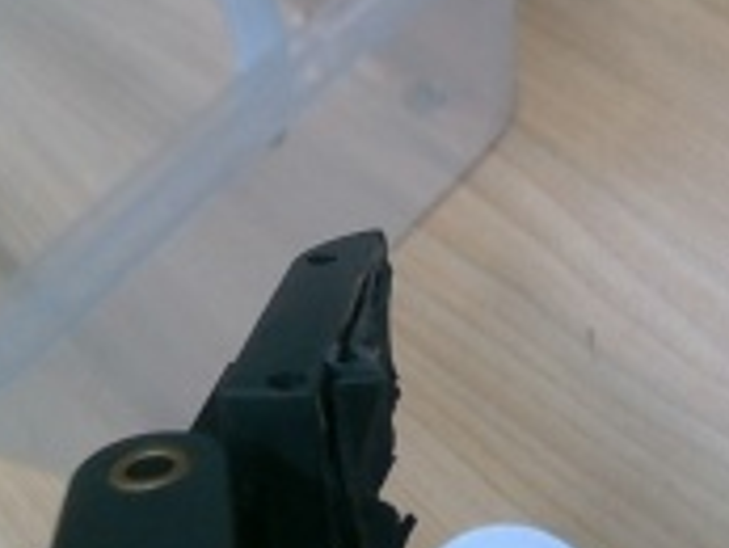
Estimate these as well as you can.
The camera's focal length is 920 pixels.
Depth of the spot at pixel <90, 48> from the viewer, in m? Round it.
0.31m.

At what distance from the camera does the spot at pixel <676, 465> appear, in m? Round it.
0.23m.

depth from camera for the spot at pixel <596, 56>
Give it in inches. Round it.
11in.

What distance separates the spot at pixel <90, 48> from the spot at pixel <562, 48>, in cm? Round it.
15cm.

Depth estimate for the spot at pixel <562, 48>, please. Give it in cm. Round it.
28cm.

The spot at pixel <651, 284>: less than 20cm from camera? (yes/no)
No.

